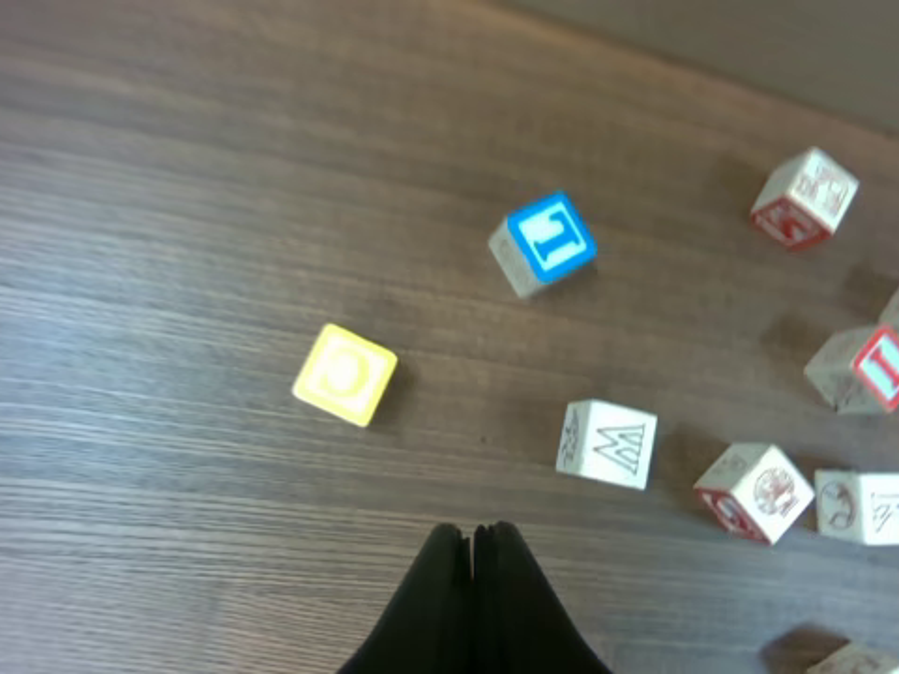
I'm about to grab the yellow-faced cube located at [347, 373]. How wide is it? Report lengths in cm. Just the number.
3

